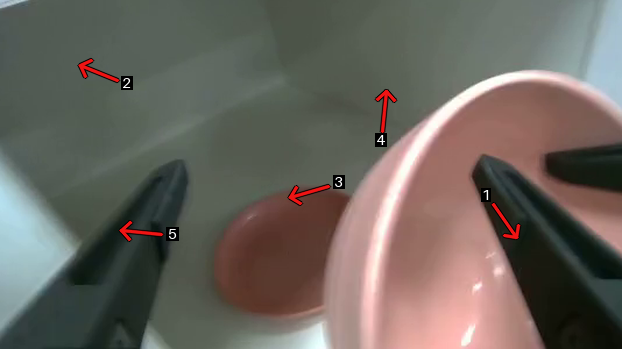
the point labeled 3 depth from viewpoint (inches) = 17.3
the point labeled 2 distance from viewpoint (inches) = 21.5
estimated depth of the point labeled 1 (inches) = 4.3
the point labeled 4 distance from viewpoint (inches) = 21.0
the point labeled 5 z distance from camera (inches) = 3.8
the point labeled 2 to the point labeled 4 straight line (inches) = 17.0
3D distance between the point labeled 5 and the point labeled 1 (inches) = 4.3
